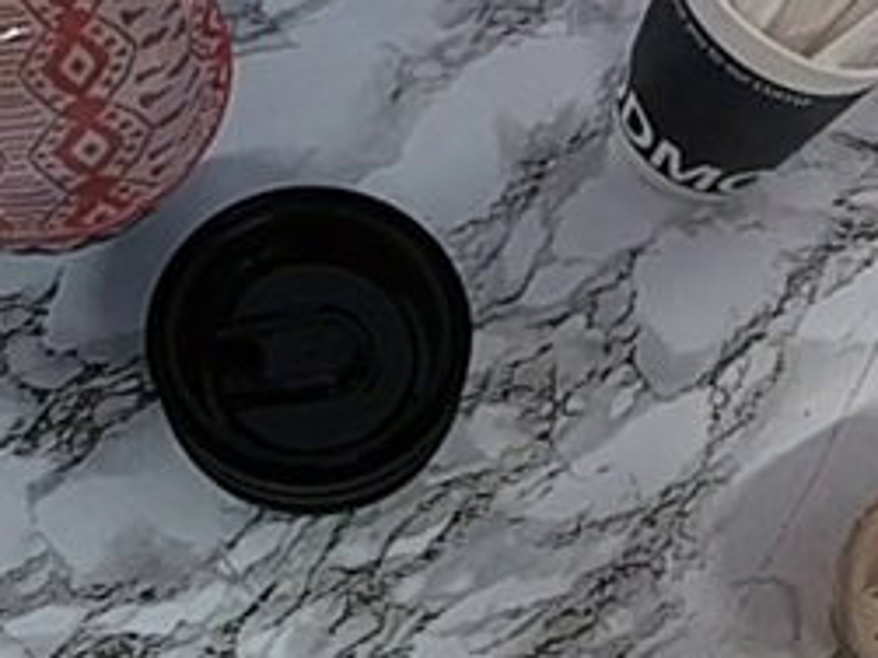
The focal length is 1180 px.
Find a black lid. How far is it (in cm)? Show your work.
Location: (313, 313)
Endpoints: (148, 348), (470, 348)
Size in pixels = 470 − 148 = 322 px
Physical size ≈ 8.9 cm
Distance from the camera = focal length × physical size ÷ size in pixels = 1180 × 8.9 ÷ 322 = 32.6 cm
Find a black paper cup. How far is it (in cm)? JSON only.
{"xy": [715, 103], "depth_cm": 36.4}
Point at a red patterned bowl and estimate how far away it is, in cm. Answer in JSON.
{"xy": [40, 61], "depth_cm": 38.0}
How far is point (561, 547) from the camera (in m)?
0.356
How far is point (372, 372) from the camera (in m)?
0.337
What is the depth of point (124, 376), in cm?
35.1
